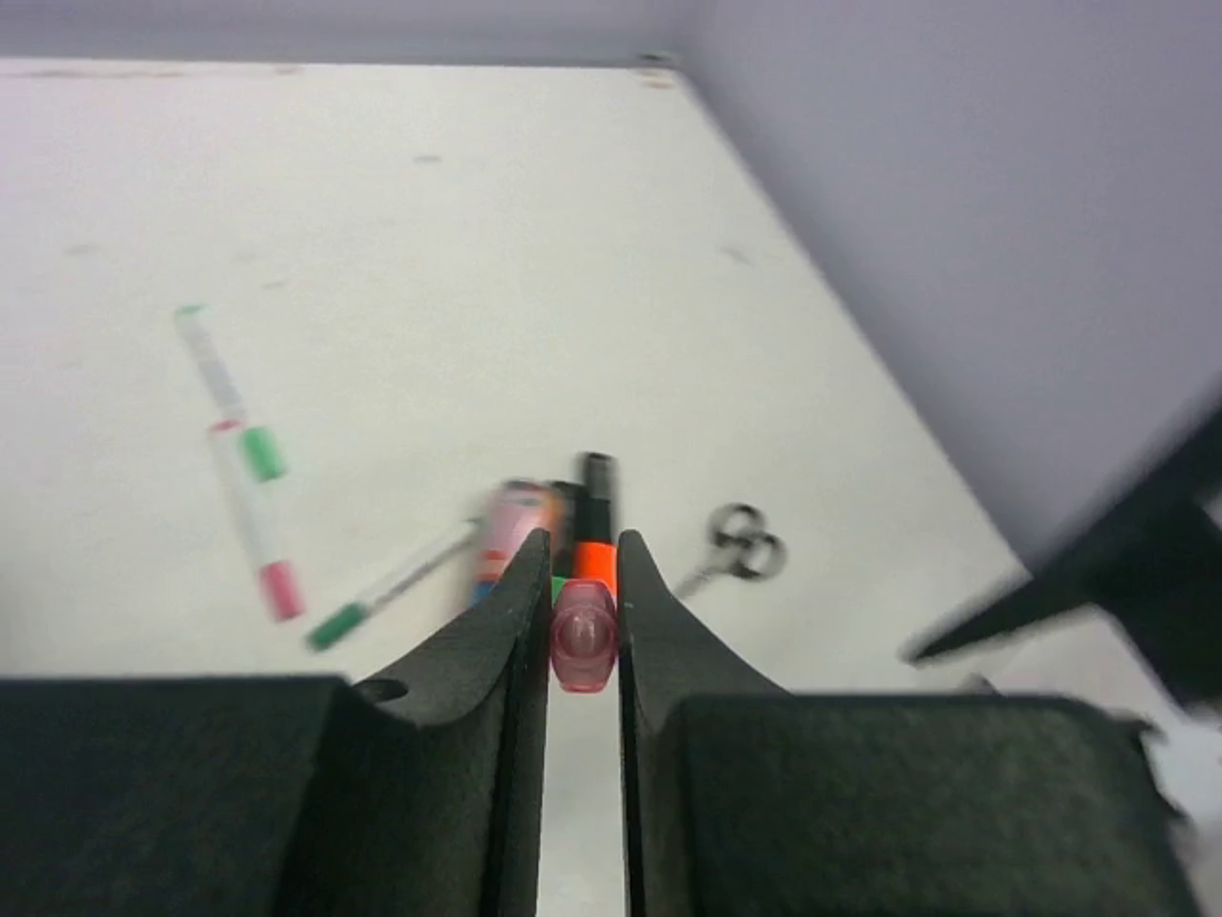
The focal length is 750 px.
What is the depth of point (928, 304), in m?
0.771
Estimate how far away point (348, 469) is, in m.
0.455
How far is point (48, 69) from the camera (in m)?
0.489
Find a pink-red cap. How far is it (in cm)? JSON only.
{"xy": [583, 629], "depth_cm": 12.7}
